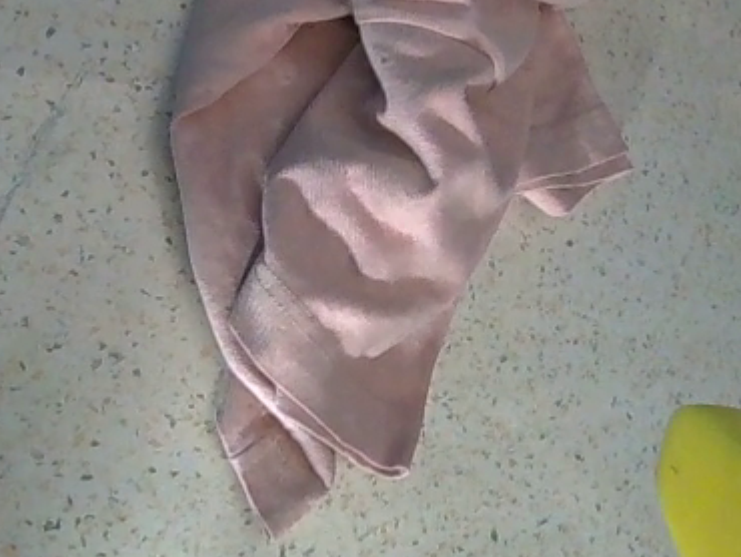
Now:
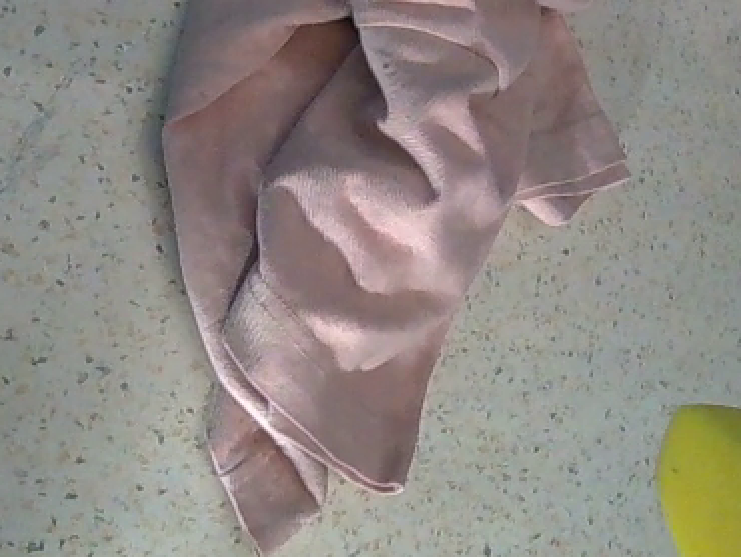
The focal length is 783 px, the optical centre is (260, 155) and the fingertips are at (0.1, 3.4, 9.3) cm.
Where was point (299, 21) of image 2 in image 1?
[301, 19]
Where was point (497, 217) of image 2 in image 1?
[498, 206]
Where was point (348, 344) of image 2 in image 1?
[353, 330]
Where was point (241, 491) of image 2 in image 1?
[250, 474]
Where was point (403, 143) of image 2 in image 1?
[402, 134]
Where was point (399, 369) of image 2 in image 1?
[404, 356]
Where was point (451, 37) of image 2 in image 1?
[448, 31]
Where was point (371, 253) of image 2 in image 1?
[373, 242]
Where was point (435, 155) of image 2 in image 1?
[433, 145]
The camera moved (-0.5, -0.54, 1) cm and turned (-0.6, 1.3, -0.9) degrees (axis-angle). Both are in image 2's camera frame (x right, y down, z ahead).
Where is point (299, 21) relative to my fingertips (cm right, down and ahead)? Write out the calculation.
Match in image 1: (301, 19)
Lens distortion: small
Without the rotation = (301, 19) rotated by (0.6, -1.3, 0.9) degrees = (285, 11)
Shift in x = 285 - 299 = -14 px
Pixels from centre = 285 - 260 = 25 px
Depth = (focal length * move right - pixels from centre * move ahead) / shift = (783 * (-0.5) - 25 * 1) / (-14) = (-391.5 - 25) / (-14) = -416.5 / (-14) = 29.8 cm
Right of the camera = (x - centre x) * depth / focal length = (299 - 260) * 29.8 / 783 = 1.5 cm
Down from the camera = (y - centre y) * depth / focal length = (21 - 155) * 29.8 / 783 = -5.1 cm
Offset = (right, down, depth) - fingertips = (1.5, -5.1, 29.8) - (0.1, 3.4, 9.3) = (1.4, -8.5, 20.5) cm
Between the fingers? no
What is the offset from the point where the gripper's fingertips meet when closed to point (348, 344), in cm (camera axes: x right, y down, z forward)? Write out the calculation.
Match in image 1: (353, 330)
Lens distortion: small
Without the rotation = (353, 330) rotated by (0.6, -1.3, 0.9) degrees = (332, 322)
Shift in y = 322 - 344 = -22 px
Pixels from centre = 322 - 155 = 167 px
Depth = (focal length * move down - pixels from centre * move ahead) / shift = (783 * (-0.54) - 167 * 1) / (-22) = (-422.82 - 167) / (-22) = -589.82 / (-22) = 26.8 cm
Right of the camera = (x - centre x) * depth / focal length = (348 - 260) * 26.8 / 783 = 3.0 cm
Down from the camera = (y - centre y) * depth / focal length = (344 - 155) * 26.8 / 783 = 6.5 cm
Offset = (right, down, depth) - fingertips = (3.0, 6.5, 26.8) - (0.1, 3.4, 9.3) = (2.9, 3.1, 17.5) cm
Between the fingers? no
